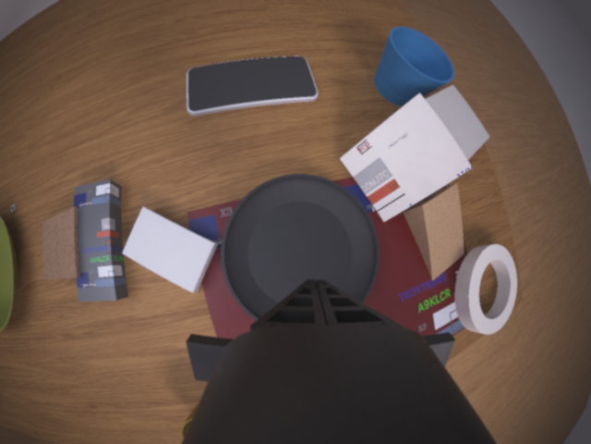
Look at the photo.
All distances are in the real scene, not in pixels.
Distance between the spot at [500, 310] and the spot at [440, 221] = 6.6 in
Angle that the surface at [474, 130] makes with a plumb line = 90°
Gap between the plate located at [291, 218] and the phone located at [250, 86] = 3.6 in
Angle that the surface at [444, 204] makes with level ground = 23°
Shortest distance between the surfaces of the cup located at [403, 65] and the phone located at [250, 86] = 3.3 in
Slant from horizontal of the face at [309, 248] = 0°
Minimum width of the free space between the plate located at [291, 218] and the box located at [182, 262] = 0.2 in
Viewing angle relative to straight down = 13°
